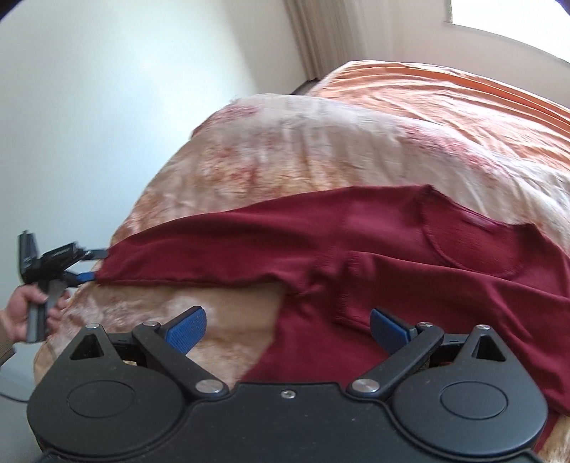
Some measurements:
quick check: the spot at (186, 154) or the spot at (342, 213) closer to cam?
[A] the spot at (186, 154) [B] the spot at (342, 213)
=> [B] the spot at (342, 213)
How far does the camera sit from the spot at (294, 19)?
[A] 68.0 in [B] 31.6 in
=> [A] 68.0 in
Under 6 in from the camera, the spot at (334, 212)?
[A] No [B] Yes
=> [A] No
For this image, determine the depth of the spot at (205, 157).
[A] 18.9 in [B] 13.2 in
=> [A] 18.9 in
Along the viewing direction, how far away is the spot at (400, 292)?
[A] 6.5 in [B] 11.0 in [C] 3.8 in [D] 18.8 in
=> [B] 11.0 in
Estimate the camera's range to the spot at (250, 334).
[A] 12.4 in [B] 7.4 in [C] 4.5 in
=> [A] 12.4 in
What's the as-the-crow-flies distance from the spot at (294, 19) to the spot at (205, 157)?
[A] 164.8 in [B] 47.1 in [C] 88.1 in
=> [C] 88.1 in
